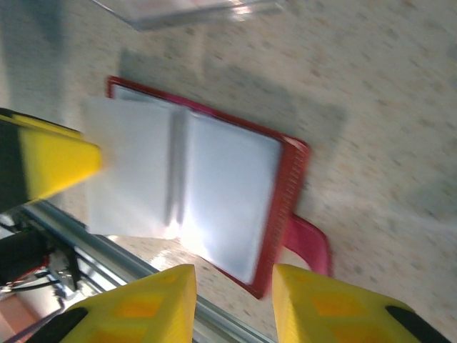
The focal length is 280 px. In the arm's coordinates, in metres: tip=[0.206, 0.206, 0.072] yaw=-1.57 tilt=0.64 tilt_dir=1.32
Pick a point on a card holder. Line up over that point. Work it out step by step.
Card holder: at (289, 186)
Spot straight below the gripper: (307, 209)
Offset right in the picture ≈ -0.008 m
Offset up in the picture ≈ 0.013 m
Picture right, in the arm's axes = (cos(yaw), sin(yaw)) = (cos(-1.57), sin(-1.57)) = (0.001, -1.000)
Picture up, in the arm's axes = (-sin(yaw), cos(yaw)) = (1.000, 0.001)
Move = offset right × picture right + offset up × picture up = -0.008 × (0.001, -1.000) + 0.013 × (1.000, 0.001) = (0.013, 0.008) m
Target = tip + move = (0.206, 0.206) + (0.013, 0.008) = (0.219, 0.214) m
Length of the move = √(0.013² + 0.008²) = 0.015 m
Lined up before the move (within 0.02 m)? 0.015 < 0.02, so yes
